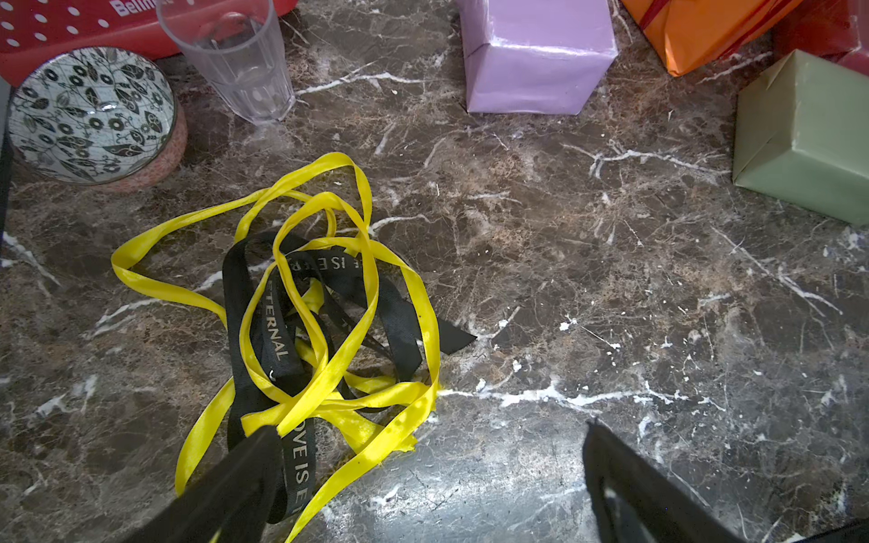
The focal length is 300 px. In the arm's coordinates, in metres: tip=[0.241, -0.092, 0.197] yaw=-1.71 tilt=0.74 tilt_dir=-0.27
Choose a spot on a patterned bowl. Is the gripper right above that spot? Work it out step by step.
Patterned bowl: pixel (89, 118)
Spot straight below the gripper: (408, 390)
Gap right in the picture: about -0.289 m
Gap up in the picture: about 0.218 m
Picture right, in the arm's axes = (cos(yaw), sin(yaw)) = (cos(-1.71), sin(-1.71)) = (-0.139, -0.990)
Picture up, in the arm's axes = (-sin(yaw), cos(yaw)) = (0.990, -0.139)
Move = gap right * picture right + gap up * picture up = -0.289 * (-0.139, -0.990) + 0.218 * (0.990, -0.139) = (0.256, 0.256) m
New position = tip + move = (0.241, -0.092) + (0.256, 0.256) = (0.497, 0.164) m
Distance to move = sqrt(0.256^2 + 0.256^2) = 0.362 m
Lined up (within 0.02 m)? 0.362 >= 0.02, so no
